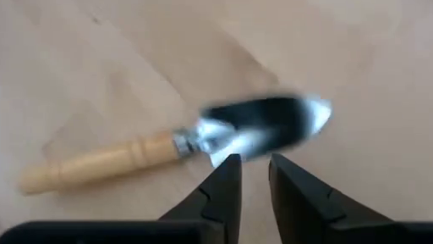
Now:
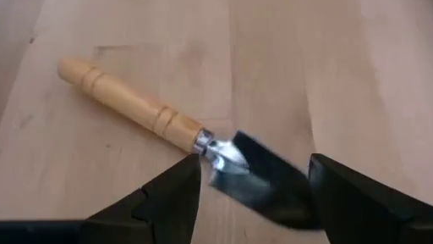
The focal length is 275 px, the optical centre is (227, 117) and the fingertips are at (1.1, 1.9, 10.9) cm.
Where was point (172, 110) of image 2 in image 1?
[137, 140]
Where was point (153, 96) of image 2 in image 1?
[114, 142]
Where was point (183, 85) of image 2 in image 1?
[129, 113]
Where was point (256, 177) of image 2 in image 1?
[244, 130]
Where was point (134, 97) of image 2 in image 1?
[99, 157]
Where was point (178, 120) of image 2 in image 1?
[150, 142]
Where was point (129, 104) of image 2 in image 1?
[101, 165]
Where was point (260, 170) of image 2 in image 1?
[242, 123]
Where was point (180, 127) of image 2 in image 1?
[156, 145]
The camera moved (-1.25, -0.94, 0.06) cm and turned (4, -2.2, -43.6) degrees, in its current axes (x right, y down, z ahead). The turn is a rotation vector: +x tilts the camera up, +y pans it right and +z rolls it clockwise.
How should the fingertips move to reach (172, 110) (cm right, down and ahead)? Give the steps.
Same point in image 1: (137, 140)
Lens distortion: small
With the camera's turn undone = (137, 140) rotated by (-4, 2.2, 43.6) degrees = (150, 93)
Parallax in x = 150 − 172 = -22 px
Pixels from centre = 150 − 227 = -77 px
Depth = (focal length × move right − pixels from centre × move ahead) ÷ parallax = (275 × (-1.25) − (-77) × 0.06) ÷ (-22) = (-343.75 − (-4.62)) ÷ (-22) = -339.13 ÷ (-22) = 15.4 cm
Right of the camera = (x − centre x) × depth ÷ focal length = (172 − 227) × 15.4 ÷ 275 = -3.1 cm
Down from the camera = (y − centre y) × depth ÷ focal length = (110 − 117) × 15.4 ÷ 275 = -0.4 cm
Offset = (right, down, depth) − fingertips = (-3.1, -0.4, 15.4) − (1.1, 1.9, 10.9) = (-4.2, -2.3, 4.5) cm
Is that point where the fingertips would close? no
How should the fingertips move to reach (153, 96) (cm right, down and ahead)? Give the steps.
Same point in image 1: (114, 142)
Lens distortion: small
With the camera's turn undone = (114, 142) rotated by (-4, 2.2, 43.6) degrees = (132, 79)
Parallax in x = 132 − 153 = -21 px
Pixels from centre = 132 − 227 = -95 px
Depth = (focal length × move right − pixels from centre × move ahead) ÷ parallax = (275 × (-1.25) − (-95) × 0.06) ÷ (-21) = (-343.75 − (-5.7)) ÷ (-21) = -338.05 ÷ (-21) = 16.1 cm
Right of the camera = (x − centre x) × depth ÷ focal length = (153 − 227) × 16.1 ÷ 275 = -4.3 cm
Down from the camera = (y − centre y) × depth ÷ focal length = (96 − 117) × 16.1 ÷ 275 = -1.2 cm
Offset = (right, down, depth) − fingertips = (-4.3, -1.2, 16.1) − (1.1, 1.9, 10.9) = (-5.4, -3.1, 5.2) cm
Is that point where the fingertips would close? no
